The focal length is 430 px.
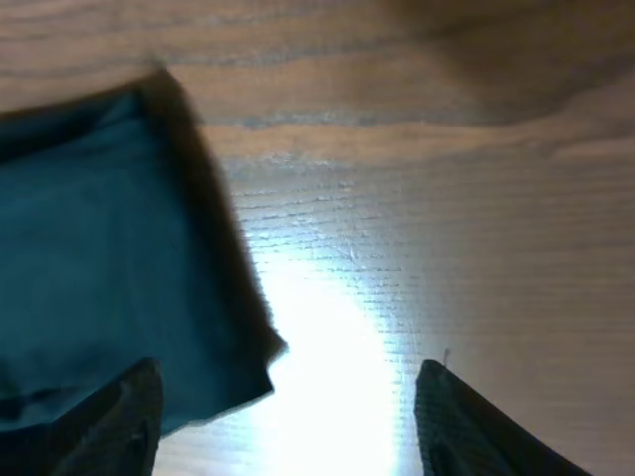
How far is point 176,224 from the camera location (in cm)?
19.2

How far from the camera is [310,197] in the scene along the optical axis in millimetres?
189

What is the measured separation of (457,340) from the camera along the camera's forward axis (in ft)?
0.653

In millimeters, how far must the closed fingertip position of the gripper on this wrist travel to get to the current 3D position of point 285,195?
110

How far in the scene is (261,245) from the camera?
19.9cm

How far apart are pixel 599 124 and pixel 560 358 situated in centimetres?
10.0

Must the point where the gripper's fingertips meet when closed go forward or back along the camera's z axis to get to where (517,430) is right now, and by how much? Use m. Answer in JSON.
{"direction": "back", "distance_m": 0.027}

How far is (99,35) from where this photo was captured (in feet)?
0.594

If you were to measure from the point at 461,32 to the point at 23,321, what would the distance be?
243 millimetres

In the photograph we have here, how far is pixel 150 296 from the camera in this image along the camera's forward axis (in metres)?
0.199

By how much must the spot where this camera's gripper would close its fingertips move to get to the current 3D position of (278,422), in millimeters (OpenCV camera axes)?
(-14, 63, 131)

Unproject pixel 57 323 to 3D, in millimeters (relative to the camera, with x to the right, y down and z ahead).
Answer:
(-133, 44, 210)

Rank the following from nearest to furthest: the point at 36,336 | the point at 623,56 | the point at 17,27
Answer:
the point at 623,56, the point at 17,27, the point at 36,336

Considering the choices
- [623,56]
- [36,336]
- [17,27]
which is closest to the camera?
[623,56]

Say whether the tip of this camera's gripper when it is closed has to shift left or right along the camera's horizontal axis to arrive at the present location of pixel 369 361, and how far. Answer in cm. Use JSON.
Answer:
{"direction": "right", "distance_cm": 3.1}

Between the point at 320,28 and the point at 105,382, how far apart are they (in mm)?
199

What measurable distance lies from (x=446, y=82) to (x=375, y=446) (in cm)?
17.6

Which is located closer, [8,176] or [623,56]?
[623,56]

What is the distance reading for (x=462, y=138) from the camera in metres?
0.174

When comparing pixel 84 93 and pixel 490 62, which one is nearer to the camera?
pixel 490 62

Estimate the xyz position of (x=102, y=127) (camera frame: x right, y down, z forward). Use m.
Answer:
(-0.099, -0.051, 0.190)

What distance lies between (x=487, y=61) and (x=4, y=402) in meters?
0.286

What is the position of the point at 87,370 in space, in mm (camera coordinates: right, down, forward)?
(-119, 69, 214)

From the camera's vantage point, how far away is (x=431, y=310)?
7.74 inches

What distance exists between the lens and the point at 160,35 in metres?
0.178

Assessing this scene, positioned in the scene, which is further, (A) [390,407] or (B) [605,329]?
(A) [390,407]

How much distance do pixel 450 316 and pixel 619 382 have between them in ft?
0.252
